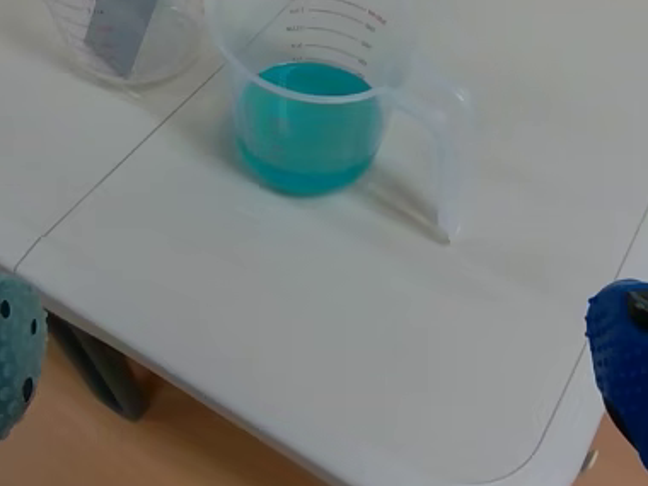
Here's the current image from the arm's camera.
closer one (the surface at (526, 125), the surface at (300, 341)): the surface at (300, 341)
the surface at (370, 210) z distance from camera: 365 millimetres
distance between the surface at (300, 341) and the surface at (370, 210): 86 millimetres
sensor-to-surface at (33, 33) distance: 419 millimetres
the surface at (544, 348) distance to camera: 326 millimetres
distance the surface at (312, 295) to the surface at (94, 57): 179 millimetres
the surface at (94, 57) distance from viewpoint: 378 millimetres
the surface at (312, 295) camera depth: 336 millimetres
